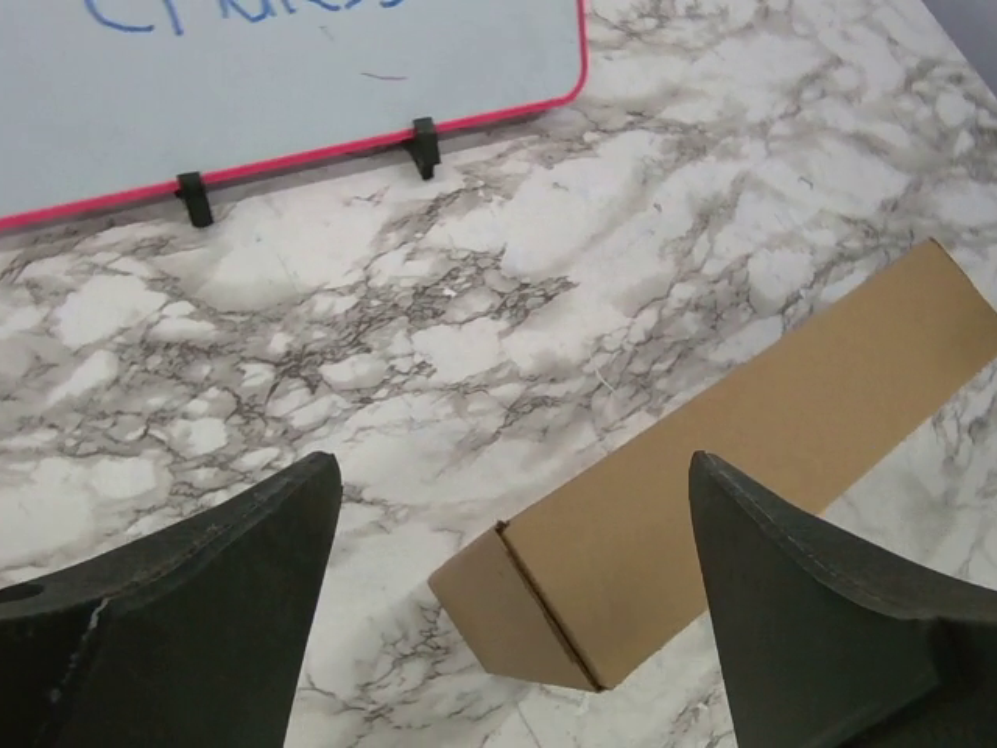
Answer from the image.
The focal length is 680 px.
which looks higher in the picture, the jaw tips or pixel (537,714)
In the picture, the jaw tips appear higher than pixel (537,714).
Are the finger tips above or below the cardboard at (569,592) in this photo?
The finger tips appear above the cardboard at (569,592) in the photo.
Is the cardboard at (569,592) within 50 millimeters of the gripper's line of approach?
no
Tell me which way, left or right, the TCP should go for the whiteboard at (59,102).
The answer is left.
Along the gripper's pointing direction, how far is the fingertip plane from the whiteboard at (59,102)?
Estimated 26.6 centimeters.
